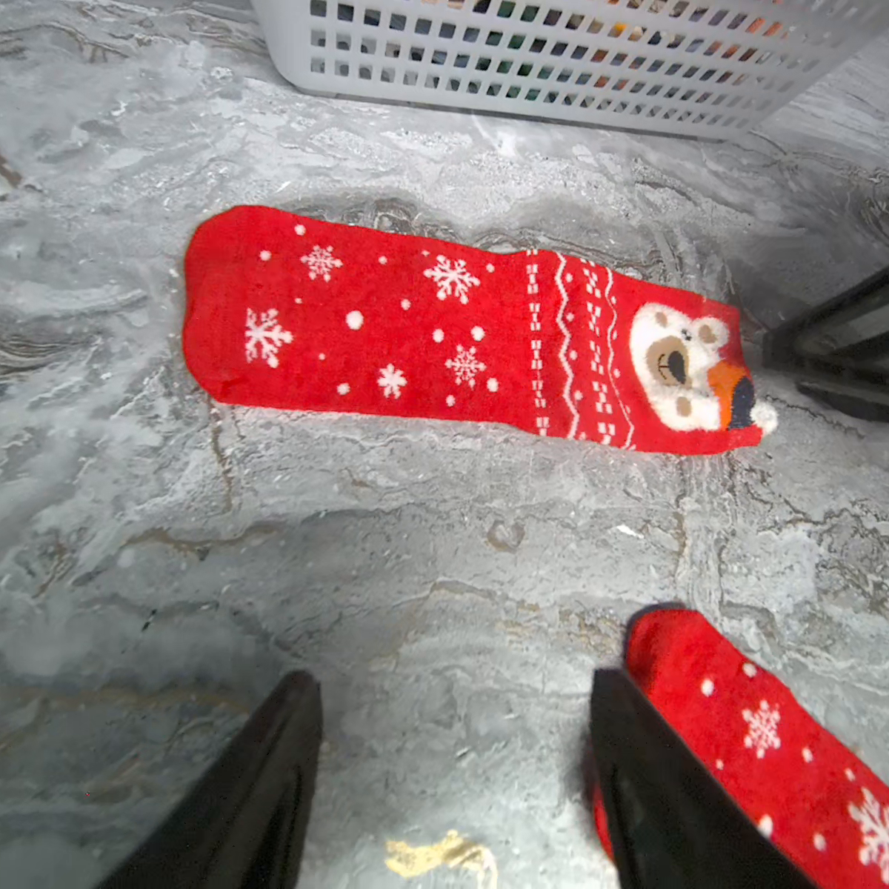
- Suppose the fingertips of the gripper sit at the origin. Along the camera axes, x right, y down, z forward, where is the red sock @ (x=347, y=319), in inches?
= (-1.7, -3.5, 4.0)
